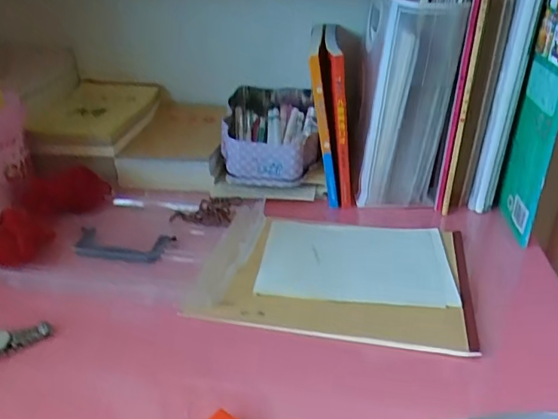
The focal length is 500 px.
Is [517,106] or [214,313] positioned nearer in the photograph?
[214,313]

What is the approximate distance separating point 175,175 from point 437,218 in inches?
13.49

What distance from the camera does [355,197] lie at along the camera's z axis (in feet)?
2.06

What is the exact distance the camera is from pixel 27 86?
2.604ft

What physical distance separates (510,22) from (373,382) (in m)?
0.56

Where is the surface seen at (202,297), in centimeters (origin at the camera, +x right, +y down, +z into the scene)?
(-7.2, 8.2, 46.4)

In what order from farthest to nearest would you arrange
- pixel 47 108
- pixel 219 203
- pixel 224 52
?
pixel 224 52, pixel 47 108, pixel 219 203

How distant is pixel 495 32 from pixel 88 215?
48.7 centimetres

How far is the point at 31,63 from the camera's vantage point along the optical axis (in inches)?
30.87

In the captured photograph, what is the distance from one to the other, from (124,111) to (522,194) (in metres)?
0.59

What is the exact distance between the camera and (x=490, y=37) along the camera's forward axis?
0.48 metres

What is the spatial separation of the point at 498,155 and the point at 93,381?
66.8 cm

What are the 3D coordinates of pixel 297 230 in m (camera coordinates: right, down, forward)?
(0.021, 0.023, 0.556)

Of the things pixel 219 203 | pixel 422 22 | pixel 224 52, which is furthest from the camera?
pixel 224 52

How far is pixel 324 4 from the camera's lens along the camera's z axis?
623 mm

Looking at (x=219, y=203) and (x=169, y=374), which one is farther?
(x=169, y=374)

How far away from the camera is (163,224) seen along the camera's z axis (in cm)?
56.9

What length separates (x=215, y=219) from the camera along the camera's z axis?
22.90 inches

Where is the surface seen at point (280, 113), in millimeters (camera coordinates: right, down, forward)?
(2, -145, 748)

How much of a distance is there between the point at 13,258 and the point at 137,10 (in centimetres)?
59.9

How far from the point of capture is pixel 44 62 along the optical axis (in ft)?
2.59

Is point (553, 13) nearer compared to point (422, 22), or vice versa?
point (553, 13)

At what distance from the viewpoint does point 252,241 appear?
532 millimetres
